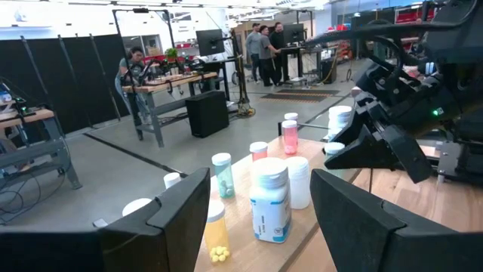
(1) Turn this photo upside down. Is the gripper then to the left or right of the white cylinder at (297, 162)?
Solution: Right
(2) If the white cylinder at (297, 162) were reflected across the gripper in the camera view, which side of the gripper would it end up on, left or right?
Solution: Left
